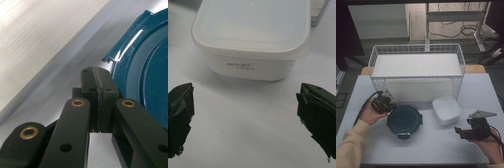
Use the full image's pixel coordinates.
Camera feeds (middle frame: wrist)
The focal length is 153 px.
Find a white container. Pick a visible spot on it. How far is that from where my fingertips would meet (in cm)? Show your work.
Where the fingertips would meet: pixel (244, 92), depth ≈ 11.2 cm
White container: pixel (252, 38), depth ≈ 13.7 cm
Ahead = object depth − fingertip depth = 13.7 − 11.2 = 2.5 cm
Right of the fingertips ≈ 0.9 cm
Down from the fingertips ≈ -4.7 cm
Total distance = √(ahead² + right² + down²) = √(2.5² + 0.9² + (-4.7)²) = 5.4 cm
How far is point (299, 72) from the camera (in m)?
0.187
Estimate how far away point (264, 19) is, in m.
0.146
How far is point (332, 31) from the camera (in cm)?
20.7
